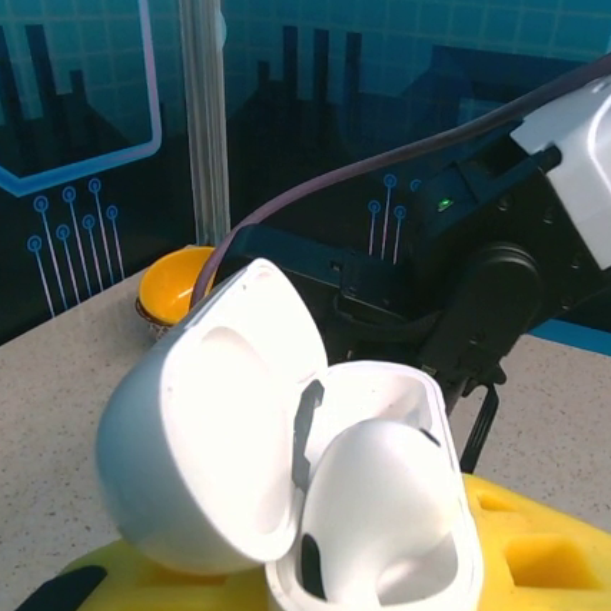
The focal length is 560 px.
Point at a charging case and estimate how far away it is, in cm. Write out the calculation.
Pixel: (198, 431)
Endpoints: (141, 361), (478, 603)
Span in pixels = √((478 - 141)² + (603 - 361)²) = 415 px
Actual span ≈ 3.9 cm
Depth = focal length · actual span / span in pixels = 560 · 3.9 / 415 = 5.3 cm
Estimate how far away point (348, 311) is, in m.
0.226
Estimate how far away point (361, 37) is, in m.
0.656
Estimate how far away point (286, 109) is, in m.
0.734
